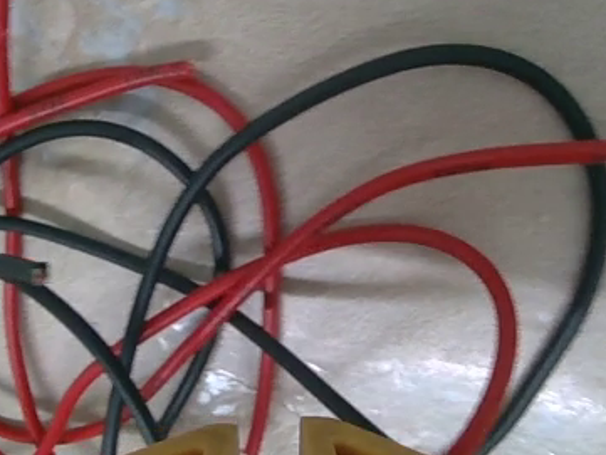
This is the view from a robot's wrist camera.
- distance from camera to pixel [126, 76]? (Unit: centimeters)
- Estimated at 11.9 cm.
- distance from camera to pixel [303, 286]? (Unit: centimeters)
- Estimated at 12.7 cm.
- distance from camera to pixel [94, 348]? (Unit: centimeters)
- Estimated at 11.6 cm.
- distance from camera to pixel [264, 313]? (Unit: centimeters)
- Estimated at 12.8 cm.
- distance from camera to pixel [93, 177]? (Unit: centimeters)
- Estimated at 13.1 cm.
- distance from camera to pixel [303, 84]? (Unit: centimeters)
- Estimated at 11.4 cm.
